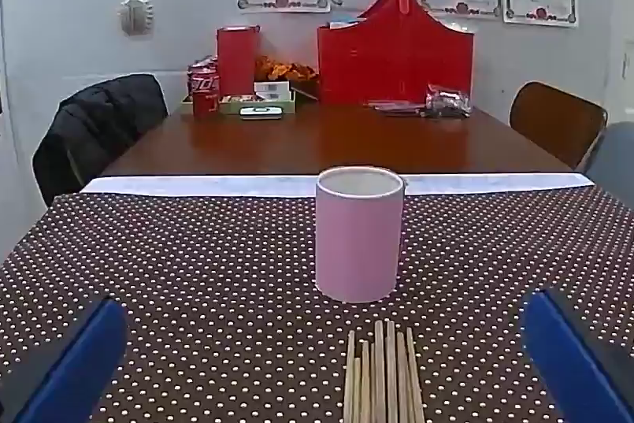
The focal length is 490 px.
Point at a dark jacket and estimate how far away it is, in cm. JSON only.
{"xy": [98, 129], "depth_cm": 86.5}
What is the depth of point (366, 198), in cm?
38.2
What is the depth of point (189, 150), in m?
0.813
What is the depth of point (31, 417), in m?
0.063
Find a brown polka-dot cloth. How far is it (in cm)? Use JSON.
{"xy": [201, 279], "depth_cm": 44.0}
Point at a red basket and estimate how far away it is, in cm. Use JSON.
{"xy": [394, 58], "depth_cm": 115.5}
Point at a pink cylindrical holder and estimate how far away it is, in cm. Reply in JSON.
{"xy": [358, 235], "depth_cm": 39.4}
